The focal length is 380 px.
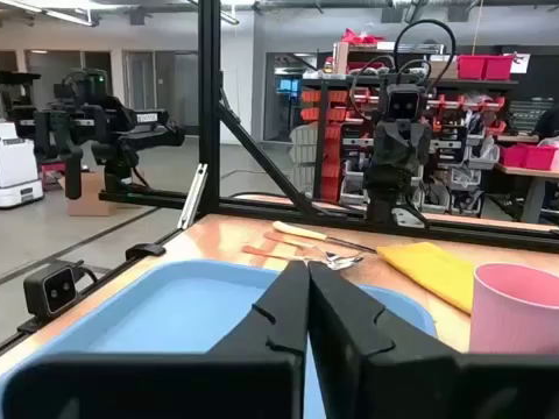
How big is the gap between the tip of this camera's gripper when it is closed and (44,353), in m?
0.320

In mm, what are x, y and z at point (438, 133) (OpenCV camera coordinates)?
(860, -414, 2069)

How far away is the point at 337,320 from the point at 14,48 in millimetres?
5889

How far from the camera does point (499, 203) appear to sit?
240.5 cm

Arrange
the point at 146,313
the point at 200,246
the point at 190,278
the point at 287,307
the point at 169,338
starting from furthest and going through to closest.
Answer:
1. the point at 200,246
2. the point at 190,278
3. the point at 146,313
4. the point at 169,338
5. the point at 287,307

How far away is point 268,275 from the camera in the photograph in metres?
0.487

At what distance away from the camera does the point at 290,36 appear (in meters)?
4.722

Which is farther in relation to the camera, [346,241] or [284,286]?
[346,241]

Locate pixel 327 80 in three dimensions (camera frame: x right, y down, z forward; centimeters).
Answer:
(30.9, -83.0, 244.4)

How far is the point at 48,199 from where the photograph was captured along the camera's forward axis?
342.6 cm

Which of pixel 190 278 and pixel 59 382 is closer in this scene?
pixel 59 382

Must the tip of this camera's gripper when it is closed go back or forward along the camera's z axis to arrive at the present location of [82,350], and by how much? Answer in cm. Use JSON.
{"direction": "forward", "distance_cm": 23.6}

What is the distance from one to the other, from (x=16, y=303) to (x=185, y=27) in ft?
12.965

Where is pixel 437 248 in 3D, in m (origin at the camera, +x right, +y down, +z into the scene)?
(0.259, 0.064, 0.627)

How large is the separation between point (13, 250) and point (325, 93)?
2264mm

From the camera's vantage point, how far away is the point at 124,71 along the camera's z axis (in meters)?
4.735

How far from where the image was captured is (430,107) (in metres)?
2.059

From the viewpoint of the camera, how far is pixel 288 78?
4.767 m

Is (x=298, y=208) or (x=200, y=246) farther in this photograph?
(x=298, y=208)

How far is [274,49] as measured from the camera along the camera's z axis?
15.662ft

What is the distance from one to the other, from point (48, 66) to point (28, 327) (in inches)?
210.63

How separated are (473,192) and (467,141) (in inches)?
11.72

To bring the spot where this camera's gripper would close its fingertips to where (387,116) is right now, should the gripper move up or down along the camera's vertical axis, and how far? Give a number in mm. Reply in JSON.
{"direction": "up", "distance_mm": 159}

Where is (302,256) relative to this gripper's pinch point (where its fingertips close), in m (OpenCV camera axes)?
(0.028, 0.055, 0.482)

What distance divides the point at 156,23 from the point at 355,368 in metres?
5.381

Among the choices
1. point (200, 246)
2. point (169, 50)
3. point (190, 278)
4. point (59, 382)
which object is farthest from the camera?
point (169, 50)

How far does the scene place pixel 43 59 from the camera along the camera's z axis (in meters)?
4.591
